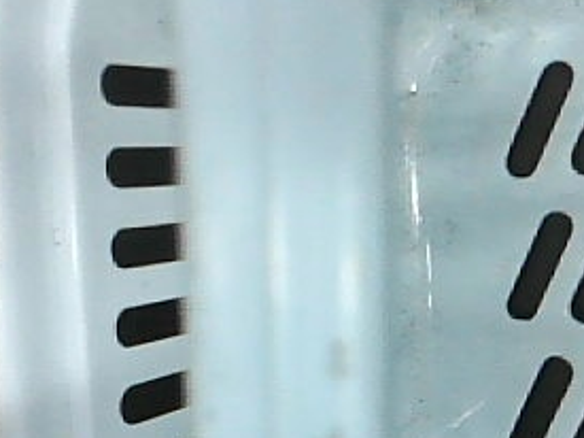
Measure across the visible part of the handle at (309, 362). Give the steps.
True size: about 1.3 cm
Edge pixels: (191, 365), (384, 361)
Size in pixels = sqrt((384 - 191)^2 + (365 - 361)^2) = 193 px
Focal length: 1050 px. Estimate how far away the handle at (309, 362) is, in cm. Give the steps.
Depth = focal length * true size / size in pixels = 1050 * 1.3 / 193 = 7.1 cm
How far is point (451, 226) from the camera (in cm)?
31.0
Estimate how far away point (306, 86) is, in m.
0.070
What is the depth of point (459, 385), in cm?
31.6
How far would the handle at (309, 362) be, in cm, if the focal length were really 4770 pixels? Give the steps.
Depth = focal length * true size / size in pixels = 4770 * 1.3 / 193 = 32.1 cm
